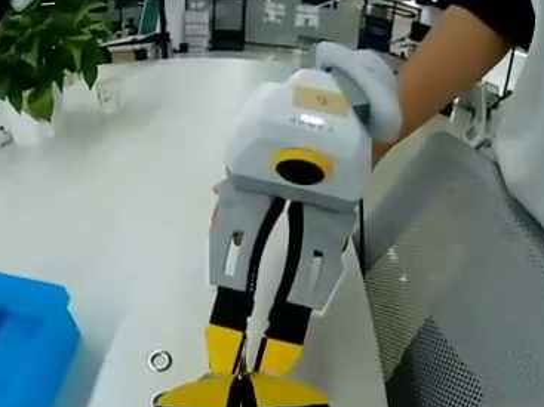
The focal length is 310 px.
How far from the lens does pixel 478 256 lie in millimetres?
237

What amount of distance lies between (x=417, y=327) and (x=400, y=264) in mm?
73

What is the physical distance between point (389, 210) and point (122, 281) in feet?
0.957

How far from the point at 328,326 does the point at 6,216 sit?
0.435 meters

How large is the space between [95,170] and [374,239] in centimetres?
42.0

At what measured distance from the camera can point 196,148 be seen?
530 millimetres

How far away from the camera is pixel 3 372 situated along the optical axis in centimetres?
15.5

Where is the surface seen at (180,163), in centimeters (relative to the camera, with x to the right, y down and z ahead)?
(-14.4, -6.5, 47.7)

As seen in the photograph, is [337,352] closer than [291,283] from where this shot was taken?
No

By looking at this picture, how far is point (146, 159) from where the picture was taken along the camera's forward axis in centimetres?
48.4

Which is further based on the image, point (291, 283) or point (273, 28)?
point (273, 28)

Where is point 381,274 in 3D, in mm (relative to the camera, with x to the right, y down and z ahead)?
(124, 77, 329)

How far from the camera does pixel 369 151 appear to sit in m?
0.142

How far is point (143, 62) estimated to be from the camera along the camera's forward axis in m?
1.458

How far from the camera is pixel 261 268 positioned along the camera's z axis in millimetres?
306

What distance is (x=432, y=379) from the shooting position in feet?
0.716

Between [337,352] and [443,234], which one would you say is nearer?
[337,352]

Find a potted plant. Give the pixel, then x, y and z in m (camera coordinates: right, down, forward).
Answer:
[33, 49], at (-0.388, -0.278, 0.367)
